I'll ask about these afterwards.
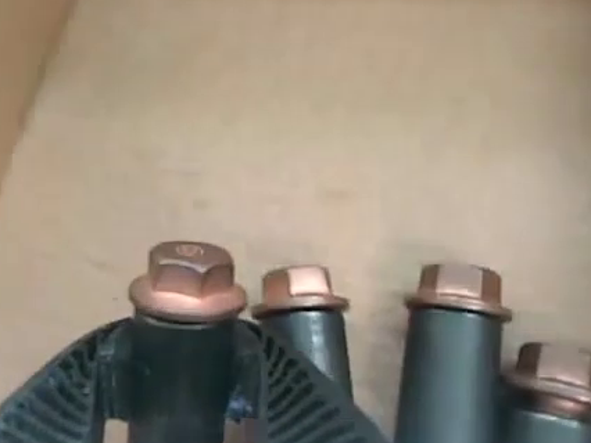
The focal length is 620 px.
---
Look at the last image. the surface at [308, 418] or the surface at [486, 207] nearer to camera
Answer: Looking at the surface at [308, 418] and the surface at [486, 207], the camera sits closer to the surface at [308, 418].
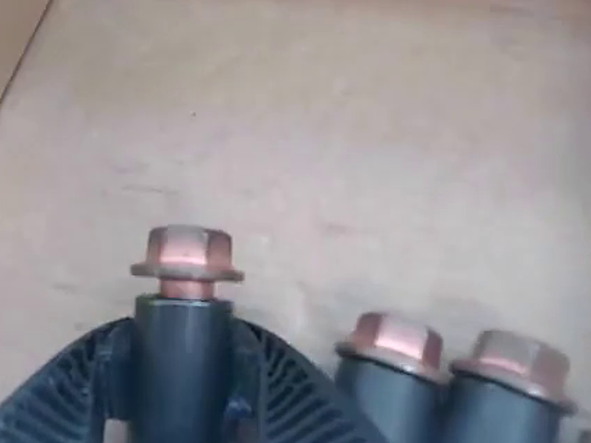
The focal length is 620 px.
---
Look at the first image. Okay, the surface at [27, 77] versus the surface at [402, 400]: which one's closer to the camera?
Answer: Of the surface at [402, 400] and the surface at [27, 77], the one nearer the lens is the surface at [402, 400].
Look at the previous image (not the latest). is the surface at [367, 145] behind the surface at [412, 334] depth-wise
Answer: Yes
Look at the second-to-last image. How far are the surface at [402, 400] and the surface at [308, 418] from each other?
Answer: The 3D distance between the surface at [402, 400] and the surface at [308, 418] comes to 4.6 cm.
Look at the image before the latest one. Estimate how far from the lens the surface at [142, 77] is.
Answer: From the lens, the surface at [142, 77] is about 20.0 cm away.
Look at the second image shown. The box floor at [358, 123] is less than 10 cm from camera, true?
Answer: No
